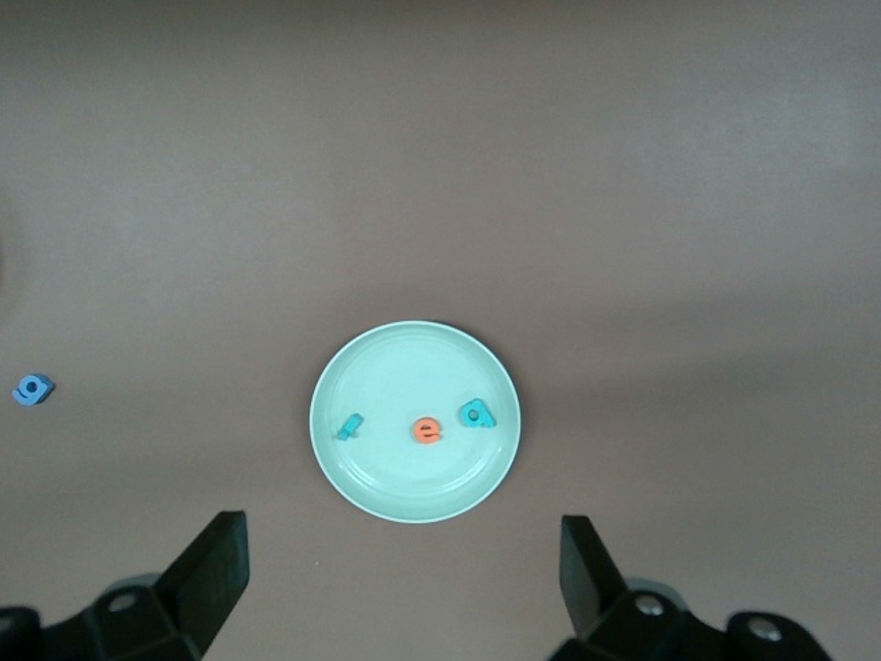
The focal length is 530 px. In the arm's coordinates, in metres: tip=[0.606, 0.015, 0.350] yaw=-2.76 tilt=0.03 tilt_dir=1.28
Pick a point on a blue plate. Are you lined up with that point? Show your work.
Blue plate: pixel (408, 372)
Spot straight below the gripper: (434, 346)
Offset right in the picture: about -0.026 m
Offset up in the picture: about -0.026 m
Picture right, in the arm's axes = (cos(yaw), sin(yaw)) = (cos(-2.76), sin(-2.76)) = (-0.928, -0.372)
Picture up, in the arm's axes = (-sin(yaw), cos(yaw)) = (0.372, -0.928)
Move = offset right * picture right + offset up * picture up = -0.026 * (-0.928, -0.372) + (-0.026) * (0.372, -0.928) = (0.014, 0.034) m
Target = tip + move = (0.606, 0.015) + (0.014, 0.034) = (0.620, 0.049) m
Distance to move = sqrt(0.014^2 + 0.034^2) = 0.037 m
Lined up (within 0.02 m)? 0.037 >= 0.02, so no
